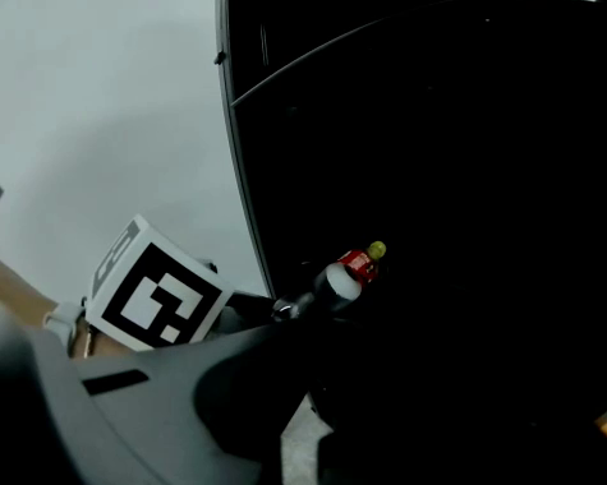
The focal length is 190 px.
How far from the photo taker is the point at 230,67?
5.51 inches

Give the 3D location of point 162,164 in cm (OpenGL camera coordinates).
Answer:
(-35.9, 19.0, -41.3)

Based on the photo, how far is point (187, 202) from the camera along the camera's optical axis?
0.480m

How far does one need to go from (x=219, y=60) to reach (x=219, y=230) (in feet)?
1.525

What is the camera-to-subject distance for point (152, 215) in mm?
433

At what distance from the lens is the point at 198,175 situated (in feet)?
1.565

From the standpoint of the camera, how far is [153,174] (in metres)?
0.407

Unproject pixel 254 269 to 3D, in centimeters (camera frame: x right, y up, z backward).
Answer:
(-16.9, -9.6, -66.8)

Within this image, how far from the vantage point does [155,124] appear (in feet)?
1.208

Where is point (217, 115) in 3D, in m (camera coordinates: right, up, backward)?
(-0.244, 0.344, -0.451)

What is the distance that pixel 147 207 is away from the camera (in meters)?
0.420

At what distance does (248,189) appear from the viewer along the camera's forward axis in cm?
20.1

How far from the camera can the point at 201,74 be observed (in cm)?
38.2
